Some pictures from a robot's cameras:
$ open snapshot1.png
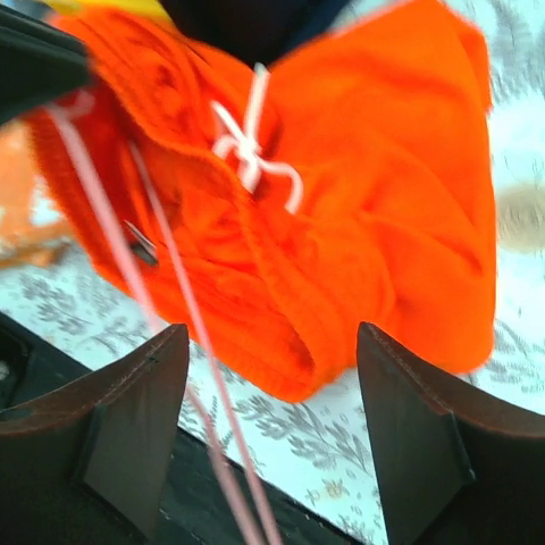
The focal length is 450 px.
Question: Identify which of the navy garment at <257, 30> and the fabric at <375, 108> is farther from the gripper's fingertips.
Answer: navy garment

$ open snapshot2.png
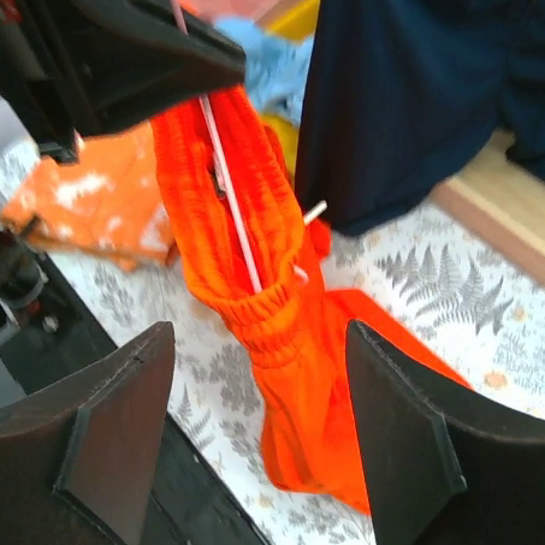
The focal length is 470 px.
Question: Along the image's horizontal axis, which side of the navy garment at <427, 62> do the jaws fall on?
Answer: left

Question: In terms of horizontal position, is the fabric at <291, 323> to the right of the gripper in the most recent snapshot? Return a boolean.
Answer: True

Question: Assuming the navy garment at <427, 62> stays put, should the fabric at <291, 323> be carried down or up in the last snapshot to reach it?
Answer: up

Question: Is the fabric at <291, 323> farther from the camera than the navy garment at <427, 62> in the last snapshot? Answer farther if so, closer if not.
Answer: closer

